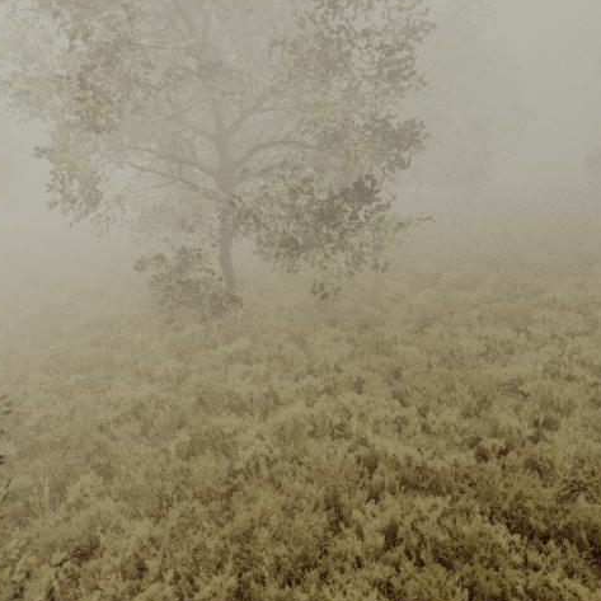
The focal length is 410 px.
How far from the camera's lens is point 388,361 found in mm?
8763

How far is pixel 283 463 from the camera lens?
6.08m

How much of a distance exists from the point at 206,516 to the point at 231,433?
5.37 ft

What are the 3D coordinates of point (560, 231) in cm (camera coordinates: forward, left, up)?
(1787, -1139, 306)

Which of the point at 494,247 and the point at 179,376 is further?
the point at 494,247

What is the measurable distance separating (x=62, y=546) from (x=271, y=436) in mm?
2867

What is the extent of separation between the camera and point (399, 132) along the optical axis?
34.6 ft

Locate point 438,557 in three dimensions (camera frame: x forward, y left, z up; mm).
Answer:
(4931, -1586, -2935)

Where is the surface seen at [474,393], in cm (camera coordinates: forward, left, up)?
(736, -306, -161)

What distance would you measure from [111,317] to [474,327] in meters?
10.5

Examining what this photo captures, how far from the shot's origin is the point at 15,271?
19271mm

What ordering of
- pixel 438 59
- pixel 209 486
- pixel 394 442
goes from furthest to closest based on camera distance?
pixel 438 59, pixel 394 442, pixel 209 486

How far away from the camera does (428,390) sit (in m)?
7.89

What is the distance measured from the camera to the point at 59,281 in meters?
16.9

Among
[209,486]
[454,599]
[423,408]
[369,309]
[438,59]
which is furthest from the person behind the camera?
[438,59]

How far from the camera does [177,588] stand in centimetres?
458

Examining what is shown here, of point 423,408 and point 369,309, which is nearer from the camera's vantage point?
point 423,408

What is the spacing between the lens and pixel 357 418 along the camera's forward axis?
6.90 metres

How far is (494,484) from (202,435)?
4.21 meters

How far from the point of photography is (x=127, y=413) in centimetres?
784

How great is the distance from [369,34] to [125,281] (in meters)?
12.4

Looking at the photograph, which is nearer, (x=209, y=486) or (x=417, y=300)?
(x=209, y=486)

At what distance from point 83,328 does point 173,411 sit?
20.4 feet
